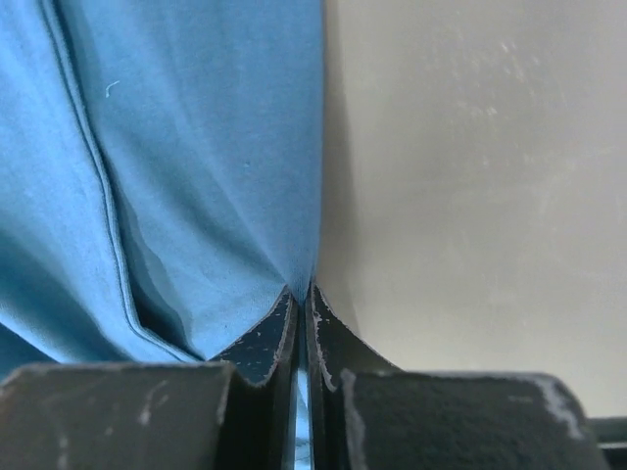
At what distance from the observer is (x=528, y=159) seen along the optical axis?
119 millimetres

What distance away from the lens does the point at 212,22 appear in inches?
4.45

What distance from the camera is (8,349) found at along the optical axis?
0.162 metres

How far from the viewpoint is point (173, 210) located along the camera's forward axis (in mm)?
138

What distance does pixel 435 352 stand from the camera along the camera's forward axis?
0.155 m

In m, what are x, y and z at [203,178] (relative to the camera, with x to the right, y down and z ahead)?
(-0.038, -0.021, 0.133)

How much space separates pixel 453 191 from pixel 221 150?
7.8cm

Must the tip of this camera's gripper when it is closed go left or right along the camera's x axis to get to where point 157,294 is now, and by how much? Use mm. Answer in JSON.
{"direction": "left", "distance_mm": 59}

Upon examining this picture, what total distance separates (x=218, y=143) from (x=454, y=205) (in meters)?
0.081

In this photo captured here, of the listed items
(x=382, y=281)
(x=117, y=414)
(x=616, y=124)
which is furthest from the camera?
(x=382, y=281)

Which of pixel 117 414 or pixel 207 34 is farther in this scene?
pixel 207 34

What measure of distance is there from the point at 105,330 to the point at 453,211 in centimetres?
14.7

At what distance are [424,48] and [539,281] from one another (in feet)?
0.293

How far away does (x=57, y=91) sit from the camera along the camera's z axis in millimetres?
125

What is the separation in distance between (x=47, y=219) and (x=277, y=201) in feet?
0.303

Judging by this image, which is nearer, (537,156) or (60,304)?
(537,156)

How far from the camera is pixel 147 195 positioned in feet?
0.447

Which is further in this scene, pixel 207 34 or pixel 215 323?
pixel 215 323

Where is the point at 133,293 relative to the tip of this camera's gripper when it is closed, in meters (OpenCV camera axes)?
(-0.069, 0.002, 0.006)

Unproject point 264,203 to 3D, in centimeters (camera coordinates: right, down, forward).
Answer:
(-1.7, -1.2, 13.2)

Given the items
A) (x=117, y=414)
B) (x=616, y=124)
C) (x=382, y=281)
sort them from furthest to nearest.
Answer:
(x=382, y=281)
(x=616, y=124)
(x=117, y=414)

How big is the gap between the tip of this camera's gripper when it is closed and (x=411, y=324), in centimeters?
4.5

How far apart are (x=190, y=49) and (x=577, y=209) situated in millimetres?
133

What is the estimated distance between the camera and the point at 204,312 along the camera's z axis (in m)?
0.155

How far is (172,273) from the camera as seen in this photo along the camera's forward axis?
150mm

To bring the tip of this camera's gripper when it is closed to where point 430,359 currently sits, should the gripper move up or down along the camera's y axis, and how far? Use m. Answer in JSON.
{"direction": "down", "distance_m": 0.030}

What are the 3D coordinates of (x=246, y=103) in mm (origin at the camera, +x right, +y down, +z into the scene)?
(-21, -43, 121)
